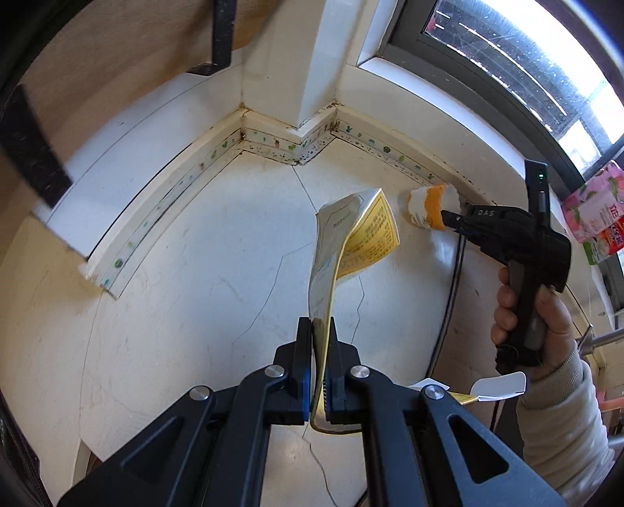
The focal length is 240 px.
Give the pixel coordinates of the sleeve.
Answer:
(562, 421)

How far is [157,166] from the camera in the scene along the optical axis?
0.631 feet

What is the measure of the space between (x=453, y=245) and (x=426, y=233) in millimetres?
45

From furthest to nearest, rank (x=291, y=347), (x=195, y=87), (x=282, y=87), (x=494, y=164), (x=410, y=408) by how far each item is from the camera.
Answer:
(x=494, y=164), (x=282, y=87), (x=195, y=87), (x=291, y=347), (x=410, y=408)

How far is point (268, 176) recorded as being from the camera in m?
0.266

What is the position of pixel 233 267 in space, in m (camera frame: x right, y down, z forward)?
(-0.072, 0.003, 0.219)

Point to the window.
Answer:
(527, 59)

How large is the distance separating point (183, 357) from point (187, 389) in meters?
0.029

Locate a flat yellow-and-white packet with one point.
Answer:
[351,238]

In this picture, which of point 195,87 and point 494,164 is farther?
point 494,164

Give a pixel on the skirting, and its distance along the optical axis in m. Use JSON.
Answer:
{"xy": [374, 146], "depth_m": 0.316}

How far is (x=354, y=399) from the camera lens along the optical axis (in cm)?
7.0

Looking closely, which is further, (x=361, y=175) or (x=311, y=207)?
(x=361, y=175)

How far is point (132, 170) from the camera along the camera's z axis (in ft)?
0.534

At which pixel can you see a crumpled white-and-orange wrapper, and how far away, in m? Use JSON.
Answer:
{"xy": [427, 207], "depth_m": 0.253}

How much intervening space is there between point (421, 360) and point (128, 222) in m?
0.322

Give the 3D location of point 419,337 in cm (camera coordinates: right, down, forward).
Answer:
(11.4, 7.7, 22.5)

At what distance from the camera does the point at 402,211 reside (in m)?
0.283

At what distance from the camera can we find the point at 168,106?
155 millimetres

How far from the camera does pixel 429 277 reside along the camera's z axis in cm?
25.4

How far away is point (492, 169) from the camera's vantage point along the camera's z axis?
248mm

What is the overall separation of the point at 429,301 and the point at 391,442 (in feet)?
0.743
